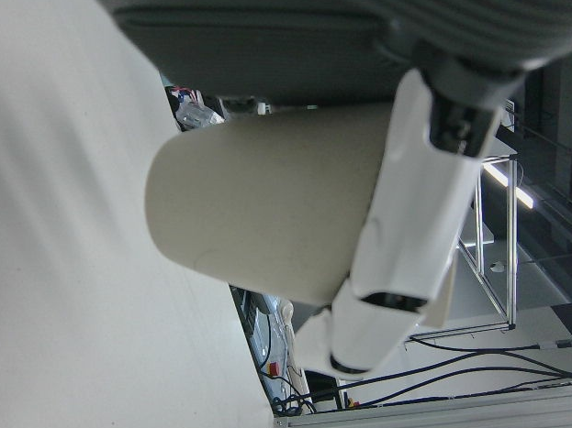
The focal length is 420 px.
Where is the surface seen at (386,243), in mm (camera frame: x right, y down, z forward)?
(20, 6, 85)

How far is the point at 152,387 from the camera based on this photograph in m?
0.351

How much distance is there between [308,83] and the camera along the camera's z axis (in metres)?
0.091

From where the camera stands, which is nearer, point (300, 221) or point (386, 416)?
point (300, 221)

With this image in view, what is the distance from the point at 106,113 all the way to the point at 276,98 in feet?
0.977

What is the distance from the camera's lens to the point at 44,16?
29.2 cm

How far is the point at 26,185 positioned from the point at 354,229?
0.738ft

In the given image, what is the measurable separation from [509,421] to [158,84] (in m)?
0.656

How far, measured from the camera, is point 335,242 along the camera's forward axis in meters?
0.104

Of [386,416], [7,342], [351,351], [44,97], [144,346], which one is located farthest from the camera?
[386,416]

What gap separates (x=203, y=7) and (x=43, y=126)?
0.249 m

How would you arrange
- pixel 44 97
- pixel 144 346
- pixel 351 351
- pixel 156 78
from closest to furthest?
pixel 351 351 < pixel 44 97 < pixel 144 346 < pixel 156 78

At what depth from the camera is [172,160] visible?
13.1cm

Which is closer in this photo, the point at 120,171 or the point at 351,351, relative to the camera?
the point at 351,351

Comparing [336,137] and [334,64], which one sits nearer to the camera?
[334,64]

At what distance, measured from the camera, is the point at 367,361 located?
10.2 centimetres

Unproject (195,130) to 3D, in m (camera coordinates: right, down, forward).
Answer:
(-0.029, -0.027, 0.136)

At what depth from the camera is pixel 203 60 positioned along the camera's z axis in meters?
0.082

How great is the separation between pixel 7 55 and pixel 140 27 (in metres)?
0.234

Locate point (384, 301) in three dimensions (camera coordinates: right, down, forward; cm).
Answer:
(2.1, 1.9, 9.1)

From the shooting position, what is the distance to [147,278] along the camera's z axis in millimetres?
373

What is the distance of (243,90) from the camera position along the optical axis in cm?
9.4

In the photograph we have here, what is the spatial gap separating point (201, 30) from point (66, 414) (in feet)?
0.846
